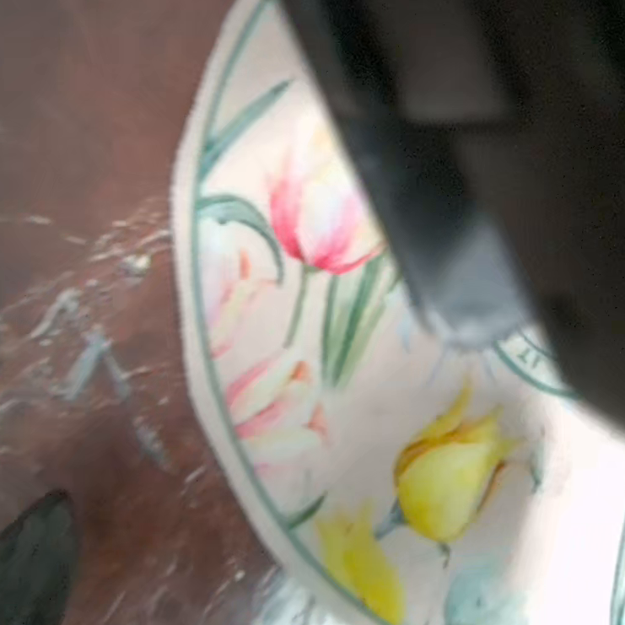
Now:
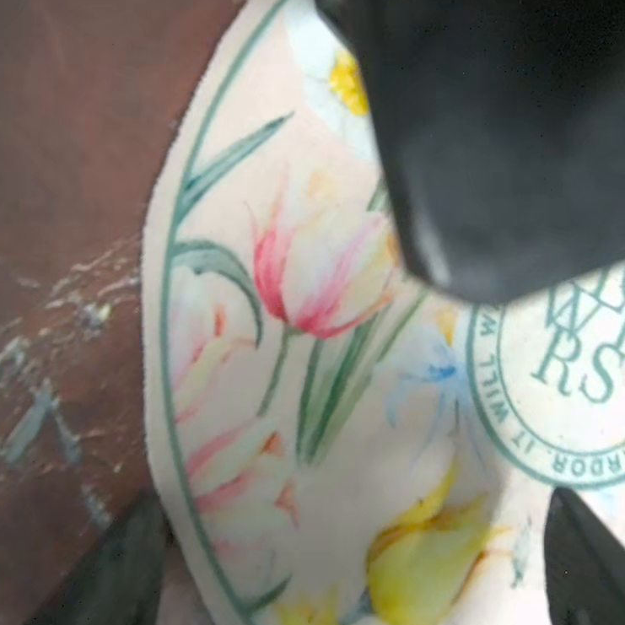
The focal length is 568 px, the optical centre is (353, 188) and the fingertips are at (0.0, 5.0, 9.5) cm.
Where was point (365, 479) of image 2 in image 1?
[387, 400]
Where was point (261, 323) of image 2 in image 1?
[281, 264]
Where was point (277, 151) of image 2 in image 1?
[283, 111]
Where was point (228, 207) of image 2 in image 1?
[244, 163]
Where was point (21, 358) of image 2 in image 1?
[73, 306]
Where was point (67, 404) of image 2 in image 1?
[117, 345]
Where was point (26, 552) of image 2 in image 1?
[89, 480]
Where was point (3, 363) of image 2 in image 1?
[58, 311]
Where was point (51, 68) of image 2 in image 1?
[82, 54]
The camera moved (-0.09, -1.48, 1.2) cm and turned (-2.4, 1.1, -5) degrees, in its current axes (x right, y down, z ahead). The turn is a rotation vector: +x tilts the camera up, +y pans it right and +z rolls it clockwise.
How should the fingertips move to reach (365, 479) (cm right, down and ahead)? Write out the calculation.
Same point in image 1: (387, 400)
Lens distortion: small
Corrected for the turn = (387, 400) rotated by (2.4, -1.1, 5) degrees = (358, 375)
Disparity in y = 375 - 479 = -104 px
Pixels from centre = 375 - 188 = 187 px
Depth = (focal length · move down - pixels from centre · move ahead) / disparity = (568 · (-1.48) - 187 · 1.2) / (-104) = (-840.64 - 224.4) / (-104) = -1065.04 / (-104) = 10.2 cm
Right of the camera ≈ 0.2 cm
Down from the camera ≈ 4.9 cm
From the fingertips = (right, down, depth) - fingertips = (0.2, 4.9, 10.2) - (0.0, 5.0, 9.5) = (0.2, -0.1, 0.7) cm
Would the fingertips close on that exact spot? maybe
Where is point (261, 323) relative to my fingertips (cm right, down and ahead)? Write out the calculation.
Same point in image 1: (281, 264)
Lens distortion: small
Corrected for the turn = (281, 264) rotated by (2.4, -1.1, 5) degrees = (265, 233)
Disparity in y = 233 - 323 = -90 px
Pixels from centre = 233 - 188 = 45 px
Depth = (focal length · move down - pixels from centre · move ahead) / disparity = (568 · (-1.48) - 45 · 1.2) / (-90) = (-840.64 - 54) / (-90) = -894.64 / (-90) = 9.9 cm
Right of the camera ≈ -1.6 cm
Down from the camera ≈ 2.2 cm
From the fingertips = (right, down, depth) - fingertips = (-1.6, 2.2, 9.9) - (0.0, 5.0, 9.5) = (-1.6, -2.8, 0.4) cm
Would the fingertips close on that exact spot? no
